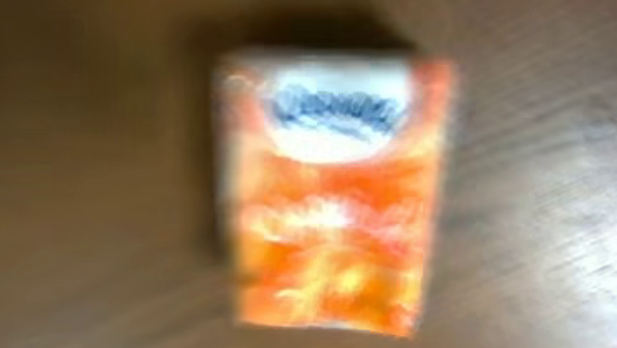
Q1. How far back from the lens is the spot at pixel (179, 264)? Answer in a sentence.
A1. The spot at pixel (179, 264) sits 6.6 inches from the camera.

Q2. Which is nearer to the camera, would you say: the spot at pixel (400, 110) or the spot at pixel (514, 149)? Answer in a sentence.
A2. Between the spot at pixel (514, 149) and the spot at pixel (400, 110), the nearer to the camera turns out to be the spot at pixel (400, 110).

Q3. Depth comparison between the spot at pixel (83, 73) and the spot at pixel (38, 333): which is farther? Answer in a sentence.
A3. Looking at the spot at pixel (83, 73) and the spot at pixel (38, 333), the one further back is the spot at pixel (38, 333).

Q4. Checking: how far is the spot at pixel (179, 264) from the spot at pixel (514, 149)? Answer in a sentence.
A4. The actual distance between the spot at pixel (179, 264) and the spot at pixel (514, 149) is close to 4.2 inches.

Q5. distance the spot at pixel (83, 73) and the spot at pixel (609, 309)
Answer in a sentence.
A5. Measured in 3D, the distance from the spot at pixel (83, 73) to the spot at pixel (609, 309) is 7.0 inches.

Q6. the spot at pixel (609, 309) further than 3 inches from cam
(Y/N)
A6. Y.

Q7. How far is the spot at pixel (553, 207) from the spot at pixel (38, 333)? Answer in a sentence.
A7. The spot at pixel (553, 207) and the spot at pixel (38, 333) are 6.7 inches apart.

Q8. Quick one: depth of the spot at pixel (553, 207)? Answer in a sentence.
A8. The spot at pixel (553, 207) appears at a camera distance of 6.6 inches.

